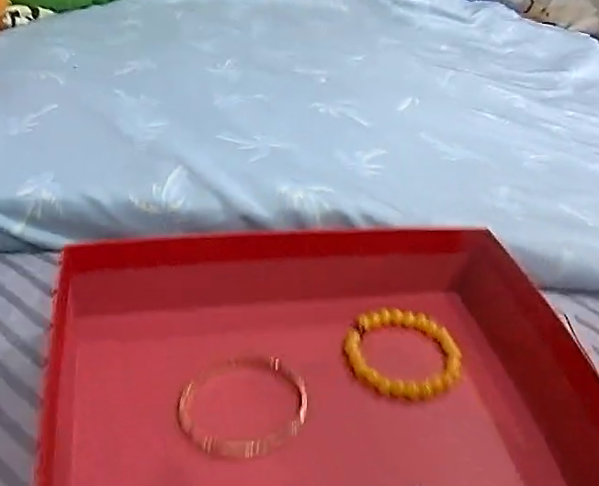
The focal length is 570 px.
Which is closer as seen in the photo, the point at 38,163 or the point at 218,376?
the point at 218,376

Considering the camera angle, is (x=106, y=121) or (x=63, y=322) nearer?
(x=63, y=322)

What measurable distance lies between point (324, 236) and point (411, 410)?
9.9 cm

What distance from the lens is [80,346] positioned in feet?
0.88

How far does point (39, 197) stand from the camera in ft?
1.08

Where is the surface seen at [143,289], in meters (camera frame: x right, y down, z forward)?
(-0.081, 0.024, 0.288)

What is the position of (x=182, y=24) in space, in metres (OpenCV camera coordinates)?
(-0.138, -0.286, 0.683)

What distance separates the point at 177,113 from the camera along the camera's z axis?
43.2 centimetres

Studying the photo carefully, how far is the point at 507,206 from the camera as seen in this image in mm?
390

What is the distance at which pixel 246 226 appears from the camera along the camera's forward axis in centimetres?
33.8

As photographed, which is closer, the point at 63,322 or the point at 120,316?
the point at 63,322

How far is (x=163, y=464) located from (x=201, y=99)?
0.32 meters

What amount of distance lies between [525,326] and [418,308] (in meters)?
0.07

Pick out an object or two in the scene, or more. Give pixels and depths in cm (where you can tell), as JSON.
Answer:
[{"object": "yellow bead bracelet", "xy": [402, 356]}, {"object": "pale blue pillow", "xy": [334, 112], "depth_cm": 47.5}, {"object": "thin gold bangle", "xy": [242, 410]}, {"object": "shallow red tray", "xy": [50, 443], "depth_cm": 18.1}]

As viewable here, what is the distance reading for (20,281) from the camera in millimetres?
308

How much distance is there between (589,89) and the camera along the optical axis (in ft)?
2.52

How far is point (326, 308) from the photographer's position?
0.32m

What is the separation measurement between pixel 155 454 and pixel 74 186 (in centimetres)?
18.6
